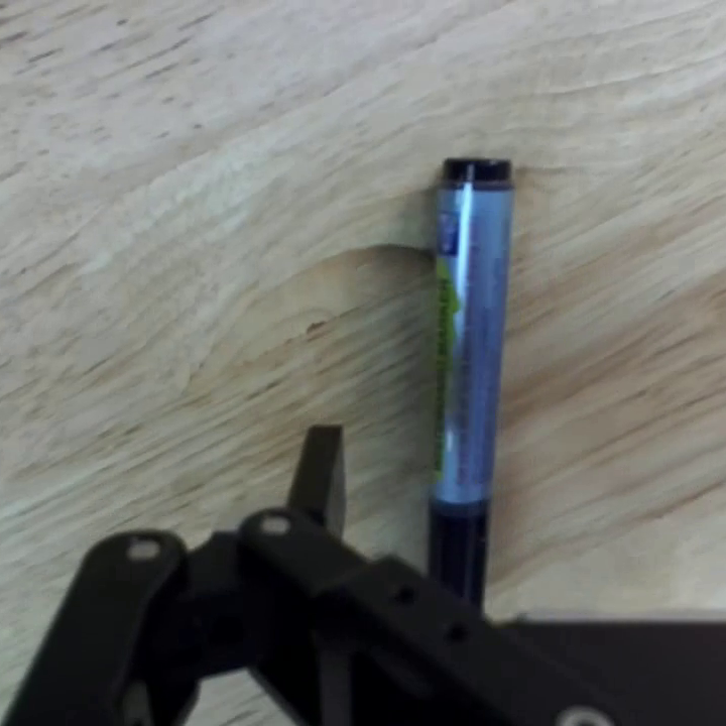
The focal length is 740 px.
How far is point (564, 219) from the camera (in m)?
0.20
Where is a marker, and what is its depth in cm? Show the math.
Location: (473, 235)
Opposite edges: (437, 380), (499, 383)
Apparent size = sqrt((499 - 437)^2 + (383 - 380)^2) = 62 px
True size ≈ 1.6 cm
Depth = focal length * true size / apparent size = 740 * 1.6 / 62 = 19.1 cm
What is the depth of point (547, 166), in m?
0.19
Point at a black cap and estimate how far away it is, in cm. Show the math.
Location: (465, 169)
Opposite edges: (444, 170), (511, 170)
Apparent size = 511 - 444 = 67 px
True size ≈ 1.6 cm
Depth = focal length * true size / apparent size = 740 * 1.6 / 67 = 17.7 cm
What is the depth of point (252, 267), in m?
0.19
